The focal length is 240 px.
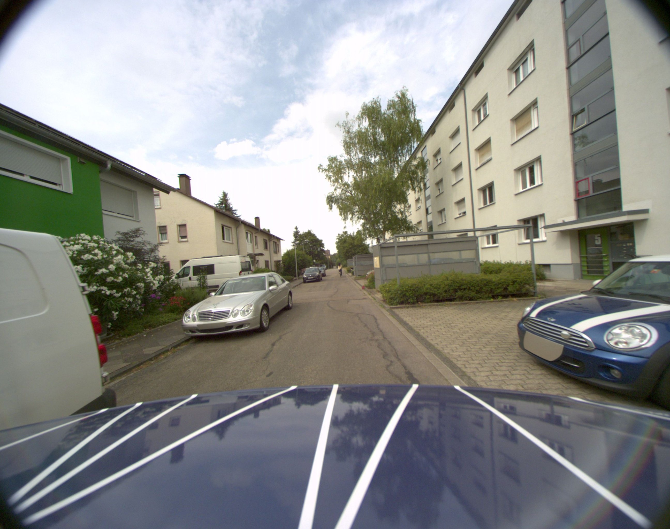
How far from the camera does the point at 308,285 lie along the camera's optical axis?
795 inches

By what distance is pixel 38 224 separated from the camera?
6.72 meters

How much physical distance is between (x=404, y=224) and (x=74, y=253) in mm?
20336

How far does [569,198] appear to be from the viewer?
396 inches

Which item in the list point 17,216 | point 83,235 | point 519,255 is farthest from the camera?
point 519,255

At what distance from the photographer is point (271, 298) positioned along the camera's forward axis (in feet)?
22.0

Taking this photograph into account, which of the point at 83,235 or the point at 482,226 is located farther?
the point at 482,226

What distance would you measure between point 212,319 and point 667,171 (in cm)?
1341

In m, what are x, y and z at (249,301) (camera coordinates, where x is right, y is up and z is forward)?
(-2.15, -0.86, 5.86)

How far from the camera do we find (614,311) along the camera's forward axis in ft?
8.95

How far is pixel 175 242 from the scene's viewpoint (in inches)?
709

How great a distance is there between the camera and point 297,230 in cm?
6647

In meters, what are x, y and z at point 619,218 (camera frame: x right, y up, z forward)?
(9.39, 1.61, 7.80)

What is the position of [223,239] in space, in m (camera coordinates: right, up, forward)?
(-10.21, 2.50, 21.22)

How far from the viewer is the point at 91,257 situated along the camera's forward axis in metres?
5.37

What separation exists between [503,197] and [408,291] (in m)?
11.1

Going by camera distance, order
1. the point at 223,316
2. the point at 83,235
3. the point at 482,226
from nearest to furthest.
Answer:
the point at 223,316 < the point at 83,235 < the point at 482,226

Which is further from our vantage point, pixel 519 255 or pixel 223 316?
pixel 519 255

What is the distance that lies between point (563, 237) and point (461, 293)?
705cm

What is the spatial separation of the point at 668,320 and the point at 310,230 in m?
63.8

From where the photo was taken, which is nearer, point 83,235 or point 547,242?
point 83,235

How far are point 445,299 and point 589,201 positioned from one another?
8.88m

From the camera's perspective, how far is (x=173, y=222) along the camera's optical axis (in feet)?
58.9
